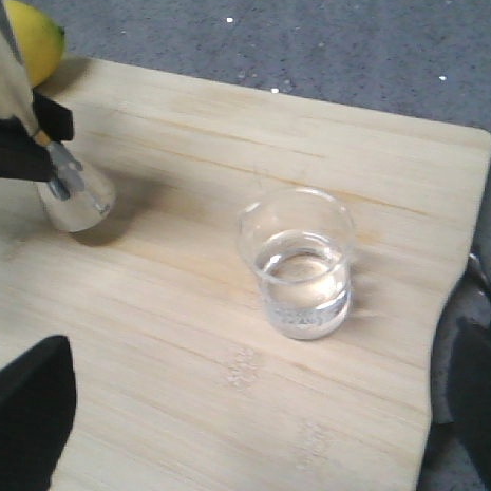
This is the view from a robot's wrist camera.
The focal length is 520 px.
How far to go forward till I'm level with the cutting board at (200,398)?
9.5 centimeters
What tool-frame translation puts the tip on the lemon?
14.8 centimeters to the left, 6.7 centimeters up and 27.6 centimeters forward
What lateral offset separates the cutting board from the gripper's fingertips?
2.9 centimeters to the left
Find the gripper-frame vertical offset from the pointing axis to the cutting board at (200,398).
8.5 centimeters down
